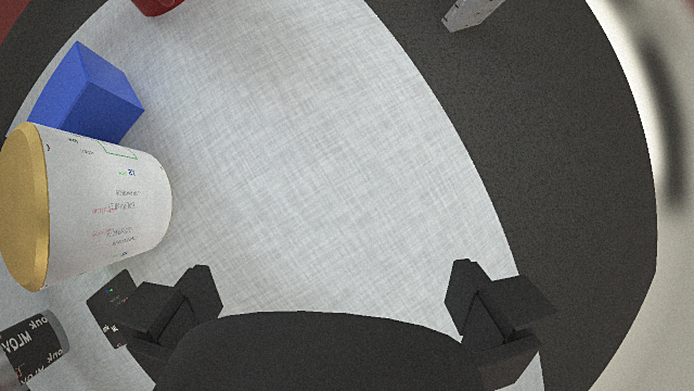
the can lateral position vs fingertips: left by 102 mm
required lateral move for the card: left
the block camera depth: 92 mm
